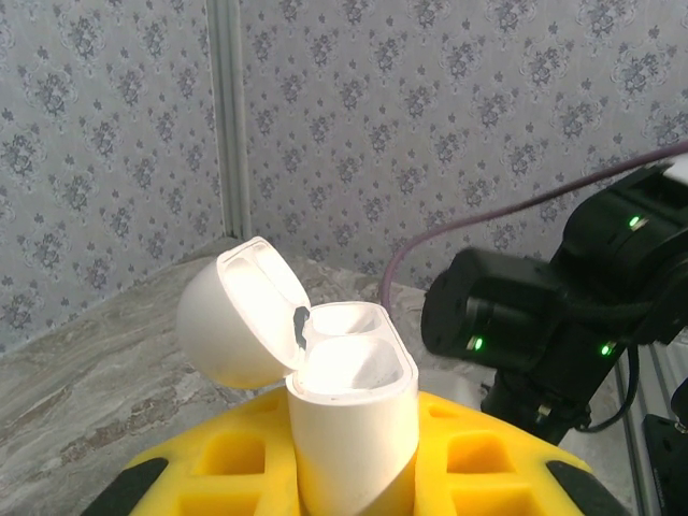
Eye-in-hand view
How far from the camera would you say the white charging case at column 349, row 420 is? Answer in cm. 5.9 centimetres
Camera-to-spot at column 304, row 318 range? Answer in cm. 8.4 centimetres
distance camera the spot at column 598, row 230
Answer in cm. 25.4 centimetres
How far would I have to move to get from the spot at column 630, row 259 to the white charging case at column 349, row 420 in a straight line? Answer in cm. 22.9 centimetres
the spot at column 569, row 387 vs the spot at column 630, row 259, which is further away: The spot at column 569, row 387
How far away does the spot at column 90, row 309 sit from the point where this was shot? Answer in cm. 62.0 centimetres
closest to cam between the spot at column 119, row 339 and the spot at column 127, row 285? The spot at column 119, row 339
